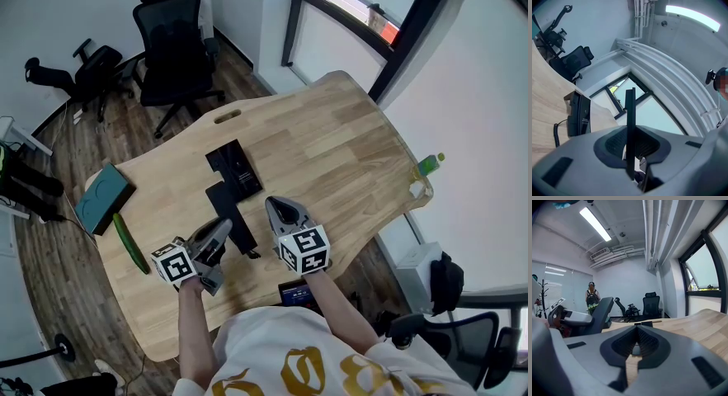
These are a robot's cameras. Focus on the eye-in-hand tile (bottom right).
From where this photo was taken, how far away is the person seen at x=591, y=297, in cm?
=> 133.9
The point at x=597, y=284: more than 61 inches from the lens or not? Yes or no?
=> Yes
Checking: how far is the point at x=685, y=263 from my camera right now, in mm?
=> 839
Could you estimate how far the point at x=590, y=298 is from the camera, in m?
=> 1.329
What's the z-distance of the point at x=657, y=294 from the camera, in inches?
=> 82.5
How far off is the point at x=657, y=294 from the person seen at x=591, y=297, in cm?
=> 219.5
